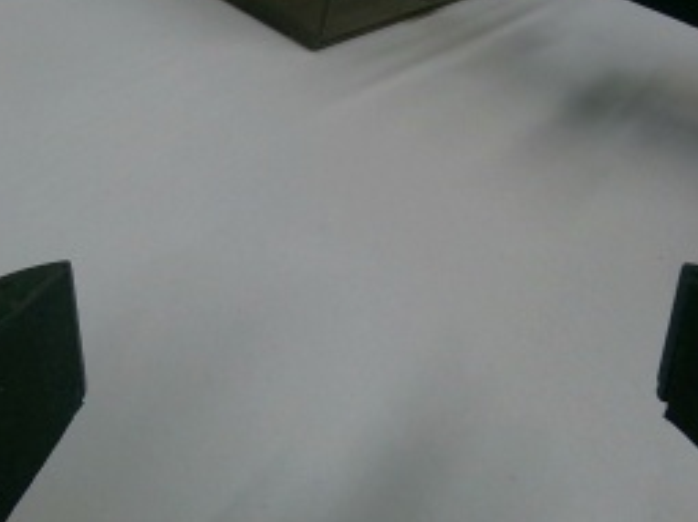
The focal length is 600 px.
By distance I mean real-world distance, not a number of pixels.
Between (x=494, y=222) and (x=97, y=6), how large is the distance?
0.22 metres

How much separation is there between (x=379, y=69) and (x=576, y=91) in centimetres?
12.8

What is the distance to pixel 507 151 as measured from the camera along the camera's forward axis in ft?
0.96

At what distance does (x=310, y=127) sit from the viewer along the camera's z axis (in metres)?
0.26

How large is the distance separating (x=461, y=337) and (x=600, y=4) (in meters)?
0.42

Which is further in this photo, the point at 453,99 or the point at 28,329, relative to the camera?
the point at 453,99

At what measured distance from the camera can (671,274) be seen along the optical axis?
0.840 ft

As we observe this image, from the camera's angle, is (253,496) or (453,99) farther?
(453,99)

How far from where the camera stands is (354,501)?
0.15 meters

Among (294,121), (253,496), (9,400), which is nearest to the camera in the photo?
(9,400)

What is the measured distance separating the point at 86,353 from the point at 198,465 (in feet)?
0.15

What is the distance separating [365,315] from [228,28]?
0.632 ft

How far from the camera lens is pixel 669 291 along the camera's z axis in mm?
248

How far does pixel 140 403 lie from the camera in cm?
15.4

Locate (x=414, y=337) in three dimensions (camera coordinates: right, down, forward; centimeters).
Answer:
(2.1, 2.5, 19.4)

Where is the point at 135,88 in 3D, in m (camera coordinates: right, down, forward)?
(-0.092, -0.074, 0.249)

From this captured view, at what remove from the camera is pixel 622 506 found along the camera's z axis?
0.17m

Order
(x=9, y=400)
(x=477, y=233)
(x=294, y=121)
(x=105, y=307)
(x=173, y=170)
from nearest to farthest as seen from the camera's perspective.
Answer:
1. (x=9, y=400)
2. (x=105, y=307)
3. (x=173, y=170)
4. (x=477, y=233)
5. (x=294, y=121)

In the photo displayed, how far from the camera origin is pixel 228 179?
0.22 meters

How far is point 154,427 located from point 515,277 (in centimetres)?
14.1

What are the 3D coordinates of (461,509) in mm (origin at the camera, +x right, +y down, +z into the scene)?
(29, 65, 158)

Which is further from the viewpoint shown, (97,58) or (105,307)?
(97,58)

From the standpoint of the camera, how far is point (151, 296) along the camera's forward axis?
178 mm
